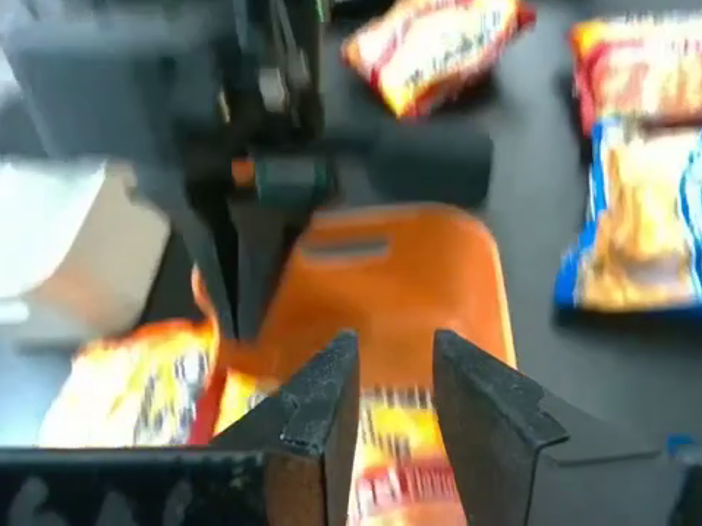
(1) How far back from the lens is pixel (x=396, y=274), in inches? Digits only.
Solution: 9.9
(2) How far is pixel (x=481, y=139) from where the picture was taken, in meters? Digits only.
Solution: 0.155
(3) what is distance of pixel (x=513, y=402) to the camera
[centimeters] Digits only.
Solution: 7.0
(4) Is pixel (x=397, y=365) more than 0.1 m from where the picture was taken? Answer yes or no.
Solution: yes
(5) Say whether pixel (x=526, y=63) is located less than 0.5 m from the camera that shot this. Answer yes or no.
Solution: yes
